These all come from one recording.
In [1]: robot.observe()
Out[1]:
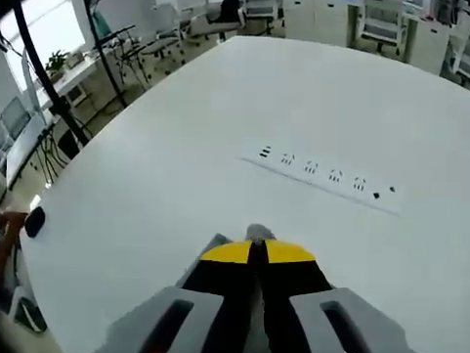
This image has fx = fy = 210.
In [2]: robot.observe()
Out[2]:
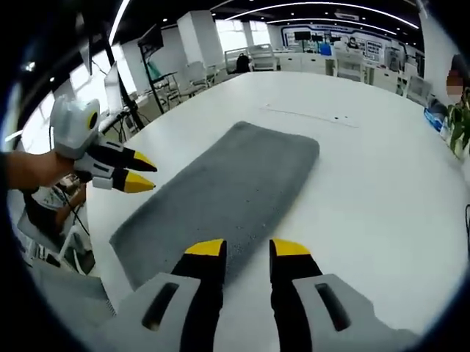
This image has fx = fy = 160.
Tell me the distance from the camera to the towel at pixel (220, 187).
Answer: Approximately 22.9 cm.
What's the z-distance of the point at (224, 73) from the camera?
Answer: It's roughly 279.4 cm from the lens.
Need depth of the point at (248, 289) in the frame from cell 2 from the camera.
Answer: Approximately 13.2 cm.
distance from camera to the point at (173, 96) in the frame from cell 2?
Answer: Depth: 287.6 cm.
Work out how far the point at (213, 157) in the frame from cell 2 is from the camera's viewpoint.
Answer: That's 29.0 cm.
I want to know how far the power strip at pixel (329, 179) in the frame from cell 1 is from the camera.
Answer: 30.3 cm, roughly.
